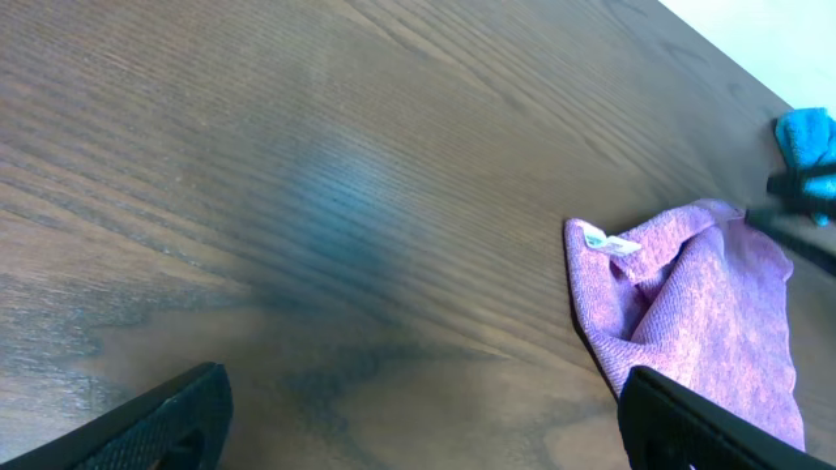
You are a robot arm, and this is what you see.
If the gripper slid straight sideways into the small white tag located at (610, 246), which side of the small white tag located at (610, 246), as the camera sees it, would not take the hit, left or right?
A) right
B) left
A) right
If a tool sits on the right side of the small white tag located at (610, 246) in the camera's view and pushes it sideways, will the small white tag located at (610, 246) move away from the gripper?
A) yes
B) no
B) no
